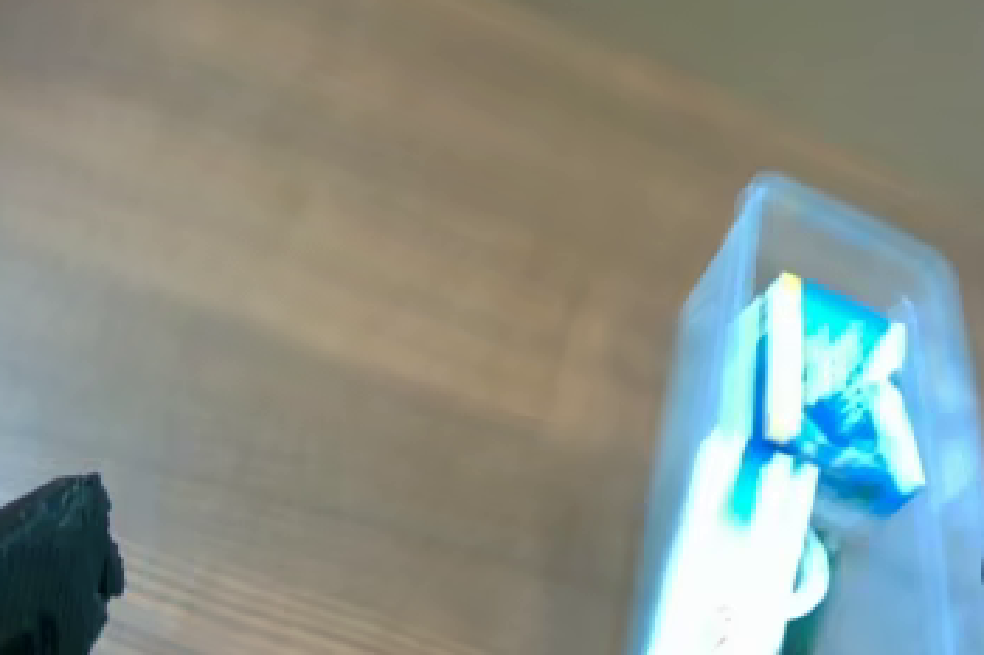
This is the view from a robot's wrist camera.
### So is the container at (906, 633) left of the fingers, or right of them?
right

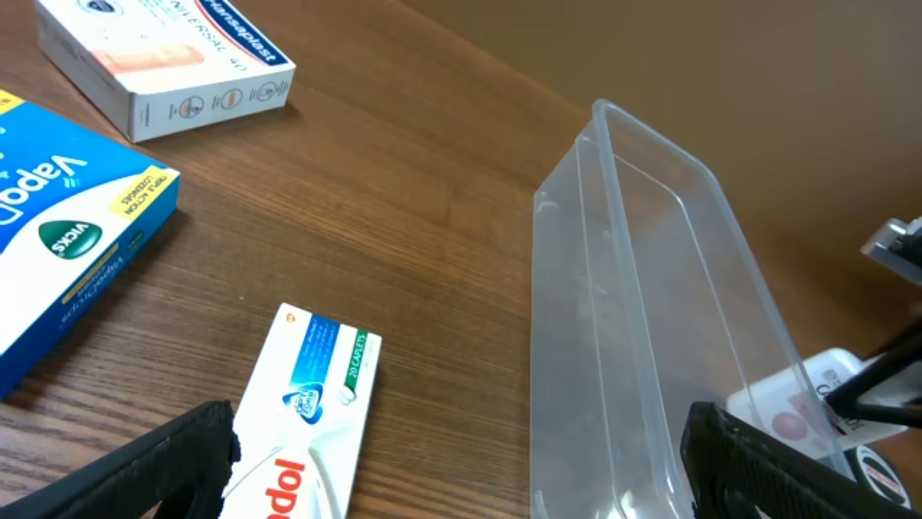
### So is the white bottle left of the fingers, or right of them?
right

